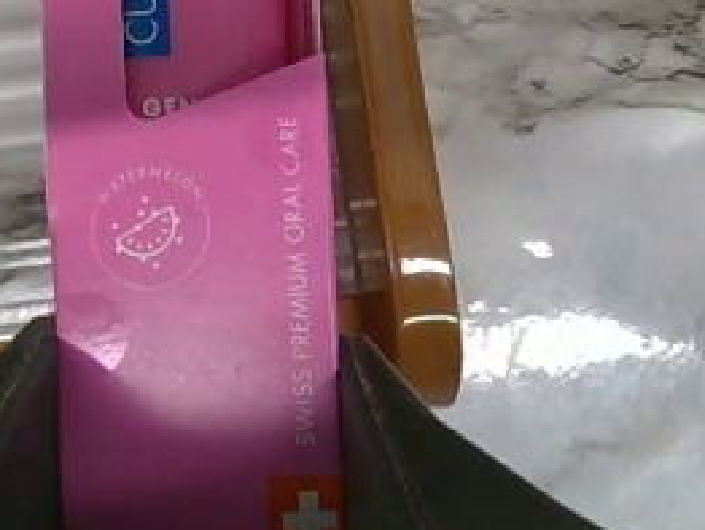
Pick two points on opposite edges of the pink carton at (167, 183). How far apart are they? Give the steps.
Actual size: about 3.6 cm
Edges: (50, 189), (330, 175)
Size in the image = sqrt((330 - 50)^2 + (189 - 175)^2) = 280 px
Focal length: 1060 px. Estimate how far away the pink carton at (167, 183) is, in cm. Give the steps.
Distance = focal length * actual size / size in the image = 1060 * 3.6 / 280 = 13.6 cm
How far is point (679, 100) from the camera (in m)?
0.217
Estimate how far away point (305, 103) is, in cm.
13.5
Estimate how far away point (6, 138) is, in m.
0.211
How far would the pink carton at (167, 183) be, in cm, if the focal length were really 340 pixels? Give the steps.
Distance = focal length * actual size / size in the image = 340 * 3.6 / 280 = 4.4 cm
